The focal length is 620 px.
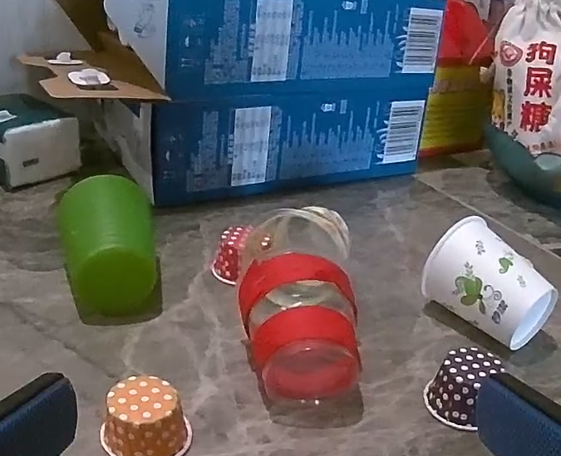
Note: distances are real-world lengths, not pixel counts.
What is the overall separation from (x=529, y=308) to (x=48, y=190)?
44.2cm

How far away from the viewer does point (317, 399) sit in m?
0.34

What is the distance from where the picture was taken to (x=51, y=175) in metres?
0.59

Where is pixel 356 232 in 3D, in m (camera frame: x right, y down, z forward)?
(0.066, 0.004, 0.540)

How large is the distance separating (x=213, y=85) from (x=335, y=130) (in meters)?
0.15

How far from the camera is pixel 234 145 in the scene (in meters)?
0.56

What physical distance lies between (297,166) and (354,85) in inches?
3.84

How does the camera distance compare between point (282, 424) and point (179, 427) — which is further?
point (282, 424)

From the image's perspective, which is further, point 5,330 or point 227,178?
point 227,178

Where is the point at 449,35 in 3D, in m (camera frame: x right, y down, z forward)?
(0.194, -0.221, 0.670)

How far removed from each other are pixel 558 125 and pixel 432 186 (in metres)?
0.15

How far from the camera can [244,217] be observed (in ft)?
1.81

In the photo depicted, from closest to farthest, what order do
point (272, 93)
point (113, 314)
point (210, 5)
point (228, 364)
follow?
point (228, 364) < point (113, 314) < point (210, 5) < point (272, 93)

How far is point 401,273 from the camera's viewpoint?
0.48 m

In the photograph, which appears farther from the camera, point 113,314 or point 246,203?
point 246,203

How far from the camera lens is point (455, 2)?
2.231 feet

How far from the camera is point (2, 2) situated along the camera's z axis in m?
0.61

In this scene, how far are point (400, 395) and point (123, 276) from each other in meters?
0.19

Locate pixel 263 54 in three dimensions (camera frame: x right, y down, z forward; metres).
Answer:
(-0.015, -0.151, 0.525)

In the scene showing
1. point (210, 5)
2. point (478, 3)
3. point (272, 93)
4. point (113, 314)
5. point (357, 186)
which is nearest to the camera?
point (113, 314)

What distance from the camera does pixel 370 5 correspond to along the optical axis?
559 millimetres

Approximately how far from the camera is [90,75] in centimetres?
52.4

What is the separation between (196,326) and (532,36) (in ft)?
1.48
